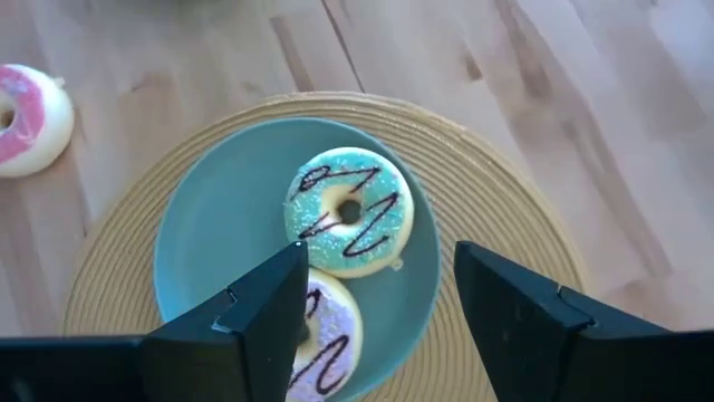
- If something struck the pink donut at column 36, row 105 on its right as seen in the photo, would the pink donut at column 36, row 105 move toward the edge or the middle of the frame?
- the edge
- Suppose you stand behind the camera facing the same way. Which shoulder, left or right, is the pink donut at column 36, row 105 farther from?
- right
- Which of the white-purple donut at column 328, row 353 or the pink donut at column 36, row 105 would a wiper moving downward from the image's top border reach sooner?
- the pink donut
